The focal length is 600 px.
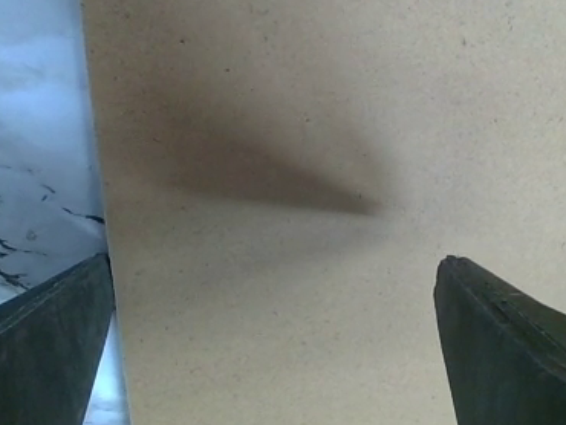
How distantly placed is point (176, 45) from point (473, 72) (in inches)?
2.95

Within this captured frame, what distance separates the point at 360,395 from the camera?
20.6cm

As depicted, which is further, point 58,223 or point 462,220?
point 462,220

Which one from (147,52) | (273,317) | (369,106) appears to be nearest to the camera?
(147,52)

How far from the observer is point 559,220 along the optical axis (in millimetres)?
188

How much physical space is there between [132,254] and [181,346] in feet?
0.117

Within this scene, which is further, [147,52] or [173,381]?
[173,381]

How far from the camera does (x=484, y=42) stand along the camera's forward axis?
0.477 ft

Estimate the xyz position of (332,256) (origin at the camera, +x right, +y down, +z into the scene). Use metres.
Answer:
(0.014, 0.012, 0.169)

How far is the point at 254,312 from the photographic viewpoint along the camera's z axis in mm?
173

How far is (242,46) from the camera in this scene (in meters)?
0.129

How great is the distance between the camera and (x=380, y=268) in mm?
177

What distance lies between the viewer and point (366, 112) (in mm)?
147

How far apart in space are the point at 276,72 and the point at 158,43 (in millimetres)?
27

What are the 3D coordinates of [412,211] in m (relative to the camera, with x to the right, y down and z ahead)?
(0.037, 0.000, 0.169)

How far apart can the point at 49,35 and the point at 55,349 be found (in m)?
0.061

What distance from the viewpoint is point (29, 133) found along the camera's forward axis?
129 millimetres

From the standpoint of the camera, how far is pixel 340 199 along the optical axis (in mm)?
159

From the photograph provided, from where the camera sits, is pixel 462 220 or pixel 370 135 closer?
pixel 370 135

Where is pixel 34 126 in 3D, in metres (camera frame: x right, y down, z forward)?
(-0.053, -0.018, 0.129)

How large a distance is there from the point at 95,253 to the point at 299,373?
7.9 centimetres

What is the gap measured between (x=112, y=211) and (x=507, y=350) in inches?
3.63

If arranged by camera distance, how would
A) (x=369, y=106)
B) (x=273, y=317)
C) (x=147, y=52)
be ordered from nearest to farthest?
(x=147, y=52) < (x=369, y=106) < (x=273, y=317)
